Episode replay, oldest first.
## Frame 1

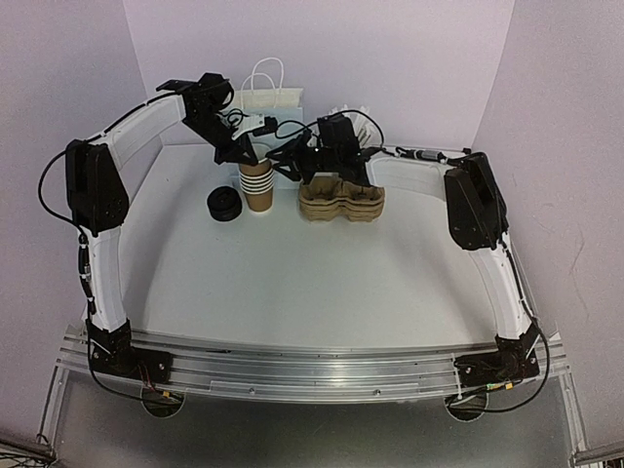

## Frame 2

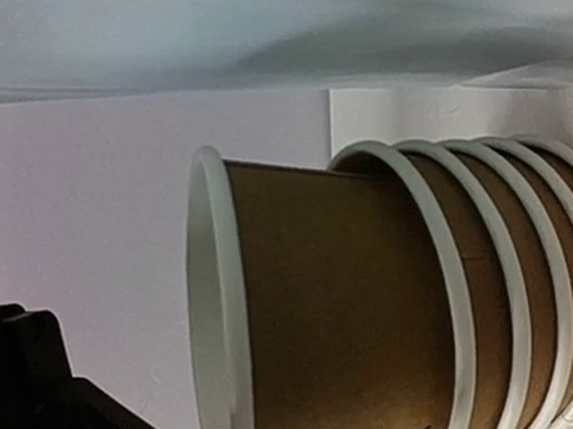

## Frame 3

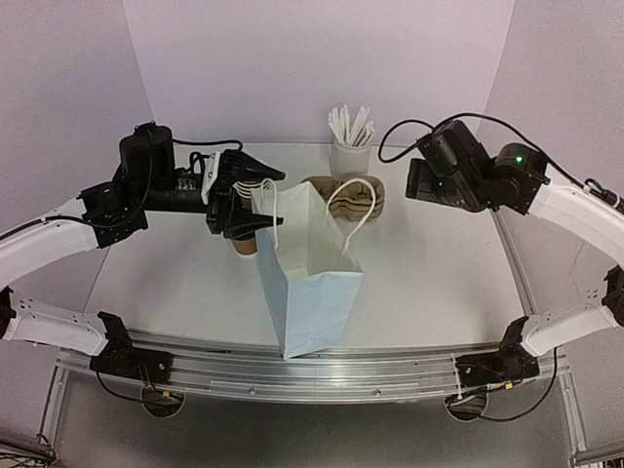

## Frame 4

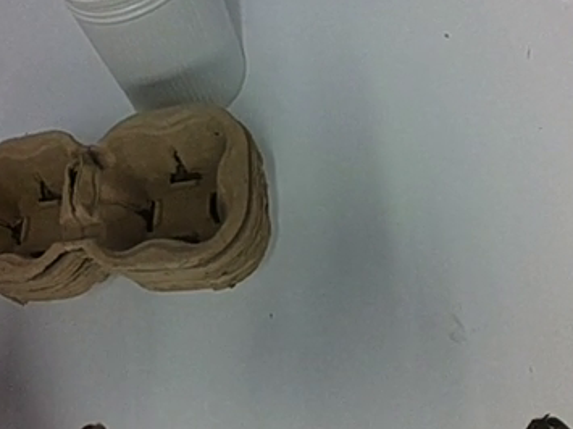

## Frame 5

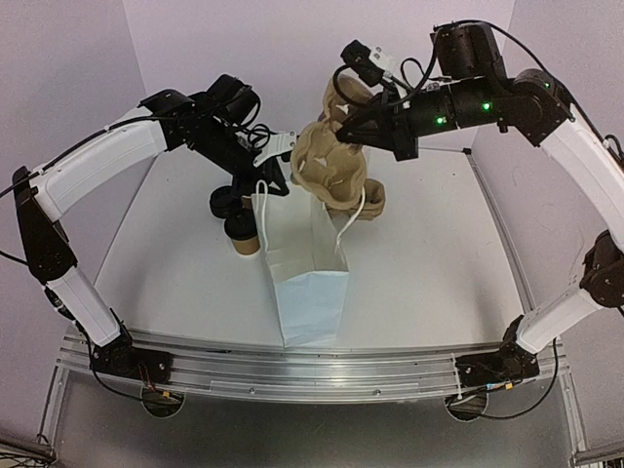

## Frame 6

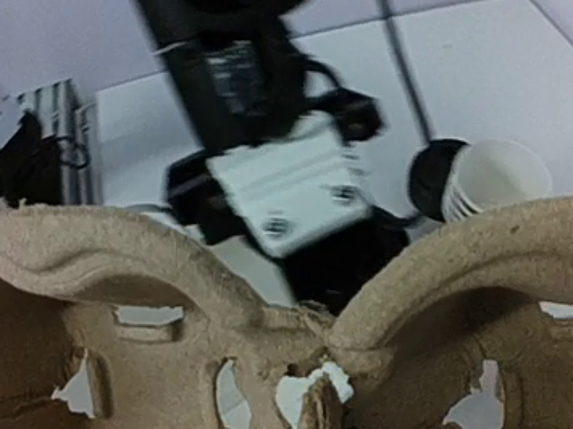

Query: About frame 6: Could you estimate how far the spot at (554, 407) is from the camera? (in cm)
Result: 12.8
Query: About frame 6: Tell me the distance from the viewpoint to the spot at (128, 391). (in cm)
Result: 14.7
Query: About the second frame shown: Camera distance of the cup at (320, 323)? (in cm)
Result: 9.5
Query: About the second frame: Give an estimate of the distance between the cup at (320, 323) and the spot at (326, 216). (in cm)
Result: 2.1
